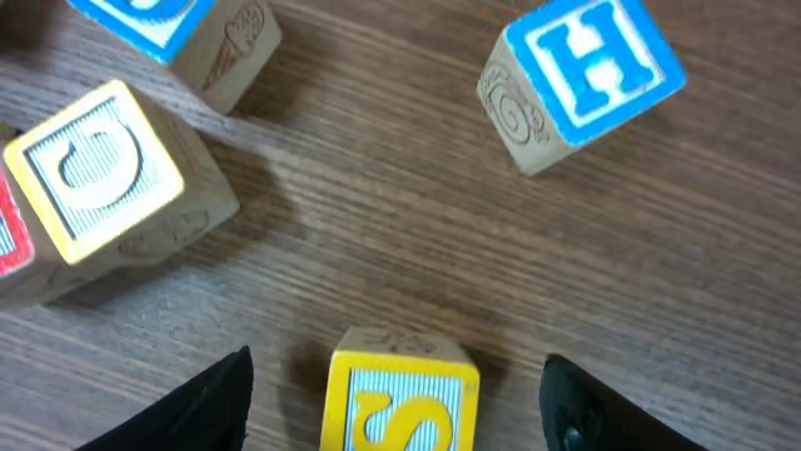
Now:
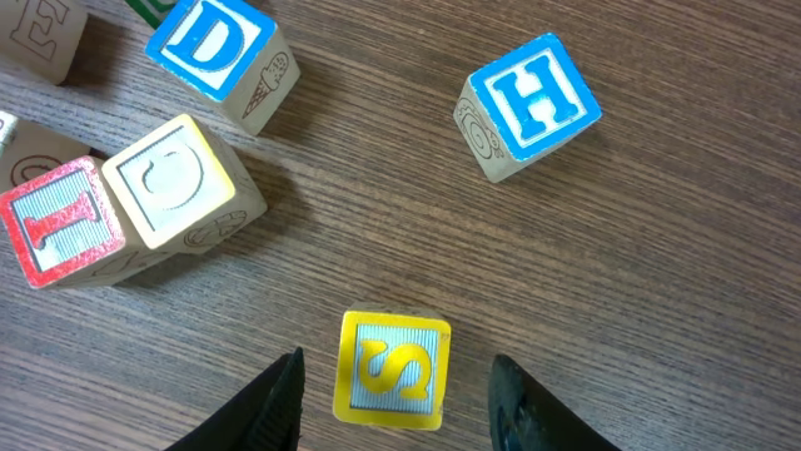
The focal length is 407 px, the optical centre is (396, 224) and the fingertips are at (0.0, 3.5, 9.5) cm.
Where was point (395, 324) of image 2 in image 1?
[402, 370]
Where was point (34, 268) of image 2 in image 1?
out of view
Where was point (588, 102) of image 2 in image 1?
[668, 64]
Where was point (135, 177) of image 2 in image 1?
[50, 165]
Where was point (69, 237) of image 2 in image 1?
out of view
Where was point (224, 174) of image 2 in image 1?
[170, 163]
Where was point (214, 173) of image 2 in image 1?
[157, 161]
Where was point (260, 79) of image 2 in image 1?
[225, 37]
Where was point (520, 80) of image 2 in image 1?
[573, 35]
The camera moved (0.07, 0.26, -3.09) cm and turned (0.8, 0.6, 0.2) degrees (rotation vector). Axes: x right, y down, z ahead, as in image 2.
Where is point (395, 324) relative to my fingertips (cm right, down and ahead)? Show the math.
In image 1: (402, 370)
Lens distortion: small
With the camera's turn undone = (402, 370) rotated by (-0.8, -0.6, -0.2) degrees = (398, 376)
Disparity in y = 376 − 324 = 52 px
Pixels from centre = 376 − 224 = 152 px
Depth = (focal length × move down − pixels from centre × move ahead) ÷ disparity = (407 × 0.26 − 152 × (-3.09)) ÷ 52 = (105.82 − (-469.68)) ÷ 52 = 575.5 ÷ 52 = 11.1 cm
Right of the camera = (x − centre x) × depth ÷ focal length = (395 − 396) × 11.1 ÷ 407 = 0.0 cm
Down from the camera = (y − centre y) × depth ÷ focal length = (324 − 224) × 11.1 ÷ 407 = 2.7 cm
From the fingertips = (right, down, depth) − fingertips = (0.0, 2.7, 11.1) − (0.0, 3.5, 9.5) = (0.0, -0.8, 1.6) cm
Would closing now pinch that exact spot? no
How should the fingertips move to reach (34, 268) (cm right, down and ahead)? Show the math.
In image 1: out of view, so can't triangulate
Depth ≈ 11.1 cm
Right of the camera = (x − centre x) × depth ÷ focal length = (34 − 396) × 11.1 ÷ 407 = -9.9 cm
Down from the camera = (y − centre y) × depth ÷ focal length = (268 − 224) × 11.1 ÷ 407 = 1.2 cm
From the fingertips = (right, down, depth) − fingertips = (-9.9, 1.2, 11.1) − (0.0, 3.5, 9.5) = (-9.9, -2.3, 1.6) cm
Would closing now pinch that exact spot? no
